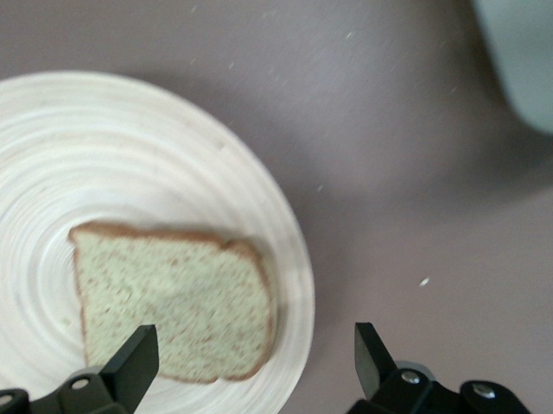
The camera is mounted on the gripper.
Q1. For this image, is the spot at <348, 327> less than 20 in away from the camera? Answer yes or no.
A1. yes

Q2. What is the true 3D distance from the spot at <416, 282> to the spot at <348, 327>?
A2. 2.5 in

Q3. How much farther from the viewer is the spot at <416, 282> than the spot at <37, 142>?
A3. 1.8 in

Q4. Can you tell how far the spot at <189, 225> is from the camera?
A4. 9.2 in

